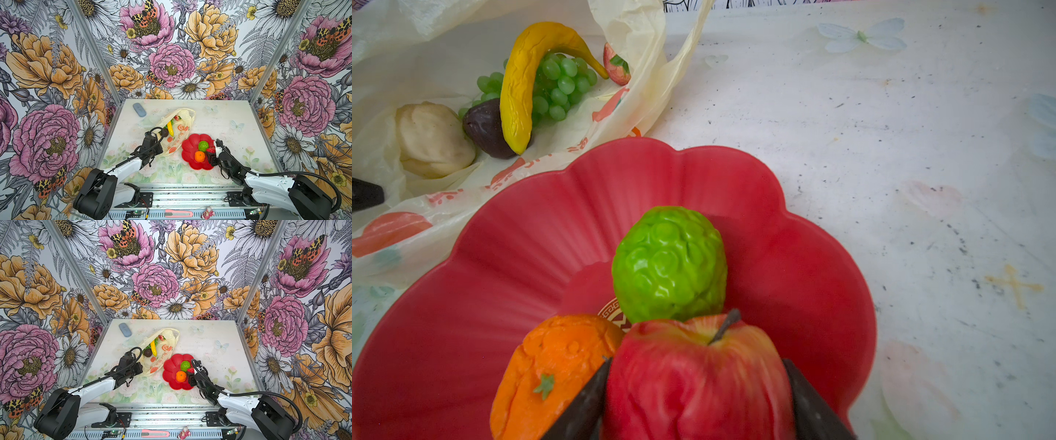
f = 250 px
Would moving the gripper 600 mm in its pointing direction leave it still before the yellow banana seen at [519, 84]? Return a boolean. False
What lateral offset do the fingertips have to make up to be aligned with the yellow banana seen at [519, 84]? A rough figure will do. Left: 184 mm
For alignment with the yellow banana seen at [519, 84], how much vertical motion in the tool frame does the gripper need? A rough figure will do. Up: 102 mm
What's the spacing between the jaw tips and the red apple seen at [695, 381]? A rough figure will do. 29 mm
